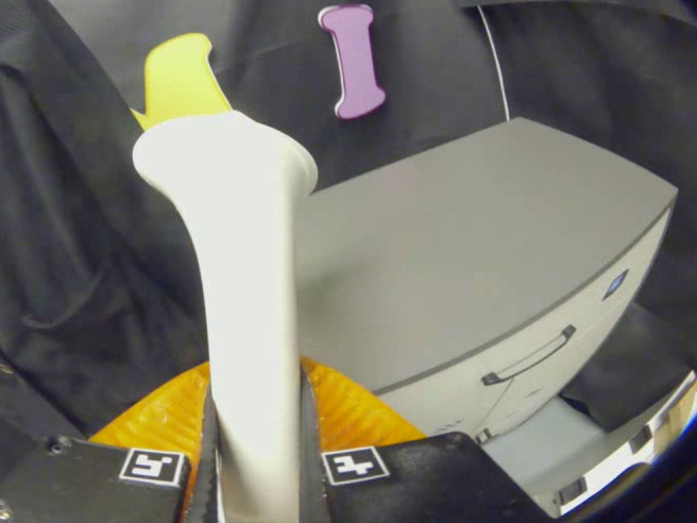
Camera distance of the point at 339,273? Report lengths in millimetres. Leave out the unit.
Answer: 335
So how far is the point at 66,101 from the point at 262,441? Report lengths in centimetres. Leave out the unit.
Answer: 24.9
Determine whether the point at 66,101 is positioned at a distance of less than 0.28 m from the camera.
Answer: yes
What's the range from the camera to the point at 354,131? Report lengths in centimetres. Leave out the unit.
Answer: 71.7
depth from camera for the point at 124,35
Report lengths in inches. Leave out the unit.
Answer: 15.2
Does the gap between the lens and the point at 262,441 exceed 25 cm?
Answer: no
